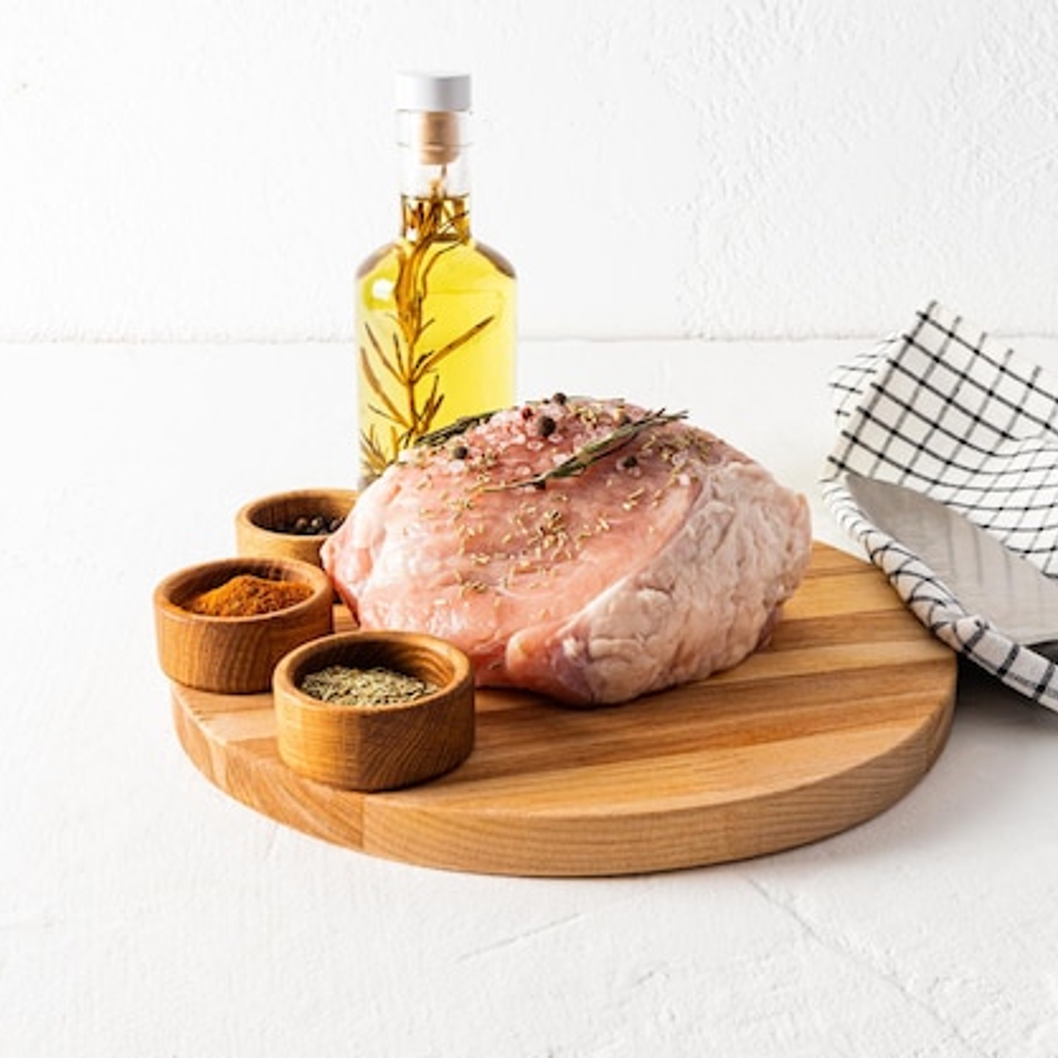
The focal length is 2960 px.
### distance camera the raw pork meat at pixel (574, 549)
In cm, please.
It's about 107.8 centimeters away.

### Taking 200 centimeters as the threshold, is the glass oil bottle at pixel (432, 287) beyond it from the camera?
no

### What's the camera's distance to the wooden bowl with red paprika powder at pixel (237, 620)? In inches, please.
42.0 inches, roughly.

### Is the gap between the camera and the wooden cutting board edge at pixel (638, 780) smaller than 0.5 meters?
no

